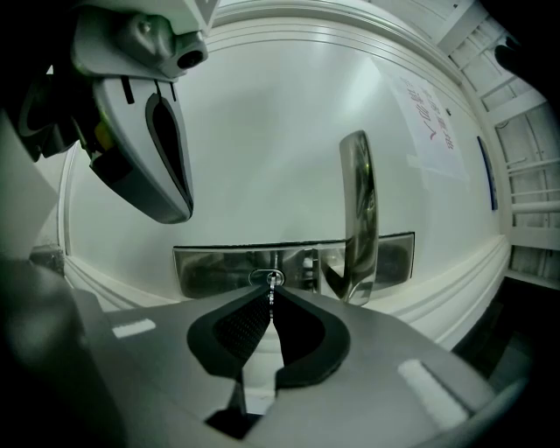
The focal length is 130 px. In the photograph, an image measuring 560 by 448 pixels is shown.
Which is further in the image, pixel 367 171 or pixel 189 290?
pixel 189 290

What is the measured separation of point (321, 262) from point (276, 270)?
4.9 cm

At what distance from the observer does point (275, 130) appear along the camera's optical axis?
15.0 centimetres

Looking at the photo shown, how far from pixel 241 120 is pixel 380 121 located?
207mm

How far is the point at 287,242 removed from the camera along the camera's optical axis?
0.150m

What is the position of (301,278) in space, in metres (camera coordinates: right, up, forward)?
(0.024, -0.062, 0.136)

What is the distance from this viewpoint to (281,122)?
0.149 m

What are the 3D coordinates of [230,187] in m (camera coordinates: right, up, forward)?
(-0.058, 0.041, 0.152)

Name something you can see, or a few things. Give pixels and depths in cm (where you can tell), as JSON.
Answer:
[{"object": "thin metal key", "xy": [272, 287]}, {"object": "shiny lock plate", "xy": [218, 268], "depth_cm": 14.1}, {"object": "paper notice", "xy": [430, 114]}]

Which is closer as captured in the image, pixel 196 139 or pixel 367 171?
pixel 367 171

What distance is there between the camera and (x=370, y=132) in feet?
0.474

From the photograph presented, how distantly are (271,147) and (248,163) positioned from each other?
34 millimetres

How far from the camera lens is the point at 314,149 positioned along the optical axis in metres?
0.148

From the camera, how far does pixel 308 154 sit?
0.488 feet

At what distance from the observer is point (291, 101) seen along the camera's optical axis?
14.8cm

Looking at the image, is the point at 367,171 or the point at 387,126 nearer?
the point at 367,171

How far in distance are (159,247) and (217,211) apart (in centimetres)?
11.3

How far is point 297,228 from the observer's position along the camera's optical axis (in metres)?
0.150
